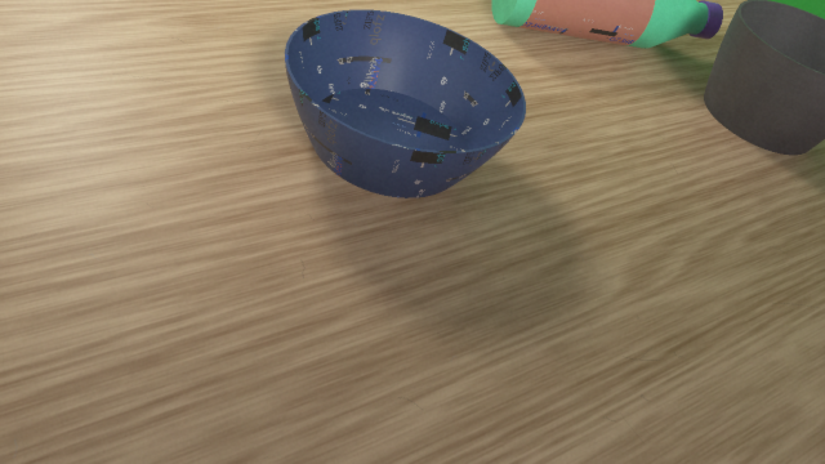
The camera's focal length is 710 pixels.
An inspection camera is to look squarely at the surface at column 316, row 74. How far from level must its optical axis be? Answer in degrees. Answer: 25
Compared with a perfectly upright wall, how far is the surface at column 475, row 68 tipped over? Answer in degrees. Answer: 20
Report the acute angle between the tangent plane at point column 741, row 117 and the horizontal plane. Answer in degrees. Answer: 77
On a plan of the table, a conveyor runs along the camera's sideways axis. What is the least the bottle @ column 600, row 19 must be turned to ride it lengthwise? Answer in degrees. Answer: 8
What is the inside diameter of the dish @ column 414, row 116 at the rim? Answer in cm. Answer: 13.1
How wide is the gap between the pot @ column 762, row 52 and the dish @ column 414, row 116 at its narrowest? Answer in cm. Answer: 20.3
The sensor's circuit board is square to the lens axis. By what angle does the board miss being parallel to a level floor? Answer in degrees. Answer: 48
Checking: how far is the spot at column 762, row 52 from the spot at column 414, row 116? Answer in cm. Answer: 25.5
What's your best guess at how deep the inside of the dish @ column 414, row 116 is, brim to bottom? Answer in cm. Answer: 4.3
